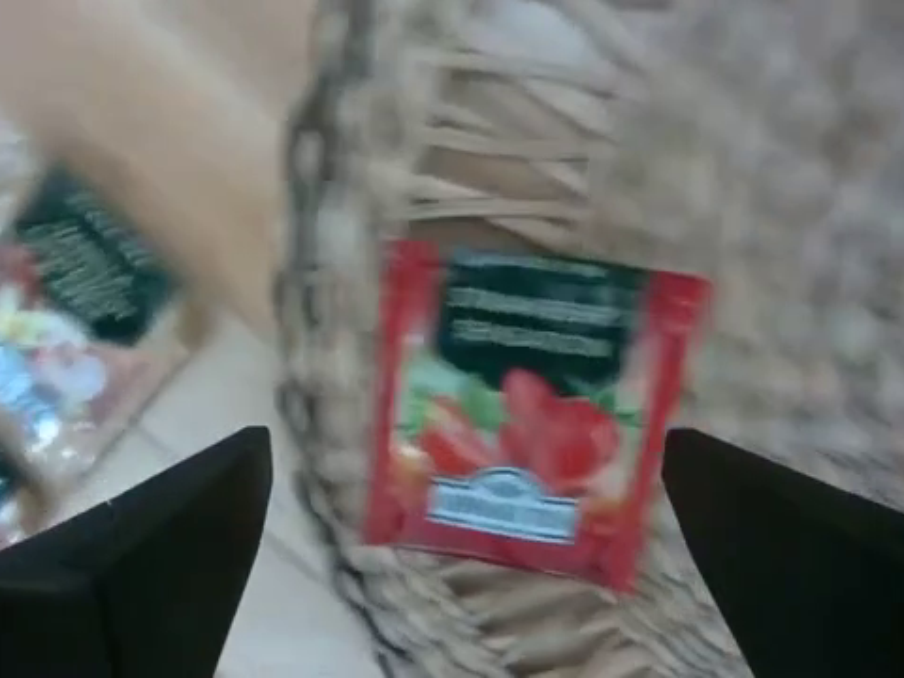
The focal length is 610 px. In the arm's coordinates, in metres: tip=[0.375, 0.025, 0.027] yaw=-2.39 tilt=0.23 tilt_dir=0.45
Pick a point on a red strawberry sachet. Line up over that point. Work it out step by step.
Red strawberry sachet: pixel (532, 360)
Spot straight below the gripper: (487, 390)
Error right in the image ≈ 0.010 m
Error up in the image ≈ 0.007 m
Image right, in the arm's axes = (cos(yaw), sin(yaw)) = (cos(-2.39), sin(-2.39)) = (-0.731, -0.683)
Image up, in the arm's axes = (-sin(yaw), cos(yaw)) = (0.683, -0.731)
Move = error right × image right + error up × image up = 0.010 × (-0.731, -0.683) + 0.007 × (0.683, -0.731) = (-0.003, -0.012) m
Target = tip + move = (0.375, 0.025) + (-0.003, -0.012) = (0.372, 0.013) m
Distance to move = √((-0.003)² + (-0.012)²) = 0.012 m
Lined up before the move (within 0.02 m)? 0.012 < 0.02, so yes
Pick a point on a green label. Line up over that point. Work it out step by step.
Green label: pixel (104, 275)
Spot straight below the gripper: (487, 390)
Error right in the image ≈ -0.096 m
Error up in the image ≈ 0.021 m
Image right, in the arm's axes = (cos(yaw), sin(yaw)) = (cos(-2.39), sin(-2.39)) = (-0.731, -0.683)
Image up, in the arm's axes = (-sin(yaw), cos(yaw)) = (0.683, -0.731)
Move = error right × image right + error up × image up = -0.096 × (-0.731, -0.683) + 0.021 × (0.683, -0.731) = (0.085, 0.050) m
Target = tip + move = (0.375, 0.025) + (0.085, 0.050) = (0.460, 0.075) m
Distance to move = √(0.085² + 0.050²) = 0.099 m
Lined up before the move (within 0.02 m)? 0.099 ≥ 0.02, so no
